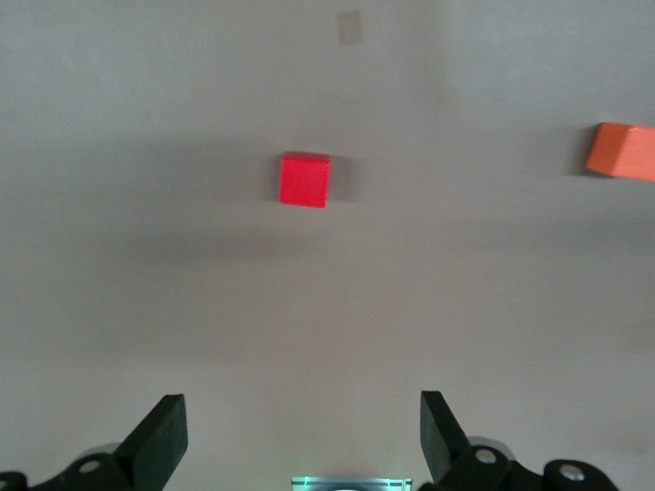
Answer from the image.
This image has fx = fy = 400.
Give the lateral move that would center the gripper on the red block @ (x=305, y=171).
Left by 1.6 cm
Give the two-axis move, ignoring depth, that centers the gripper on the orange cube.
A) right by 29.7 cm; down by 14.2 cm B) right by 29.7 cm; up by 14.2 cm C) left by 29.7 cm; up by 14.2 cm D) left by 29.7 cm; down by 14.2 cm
B)
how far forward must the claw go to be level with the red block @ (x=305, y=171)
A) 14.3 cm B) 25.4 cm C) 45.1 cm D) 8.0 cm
B)
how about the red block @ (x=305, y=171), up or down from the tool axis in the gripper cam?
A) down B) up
B)
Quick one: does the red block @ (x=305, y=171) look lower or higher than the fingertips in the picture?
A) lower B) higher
B)
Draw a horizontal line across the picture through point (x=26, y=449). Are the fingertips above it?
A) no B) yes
B)
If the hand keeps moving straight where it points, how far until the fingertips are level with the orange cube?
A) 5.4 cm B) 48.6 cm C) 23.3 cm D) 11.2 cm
C)
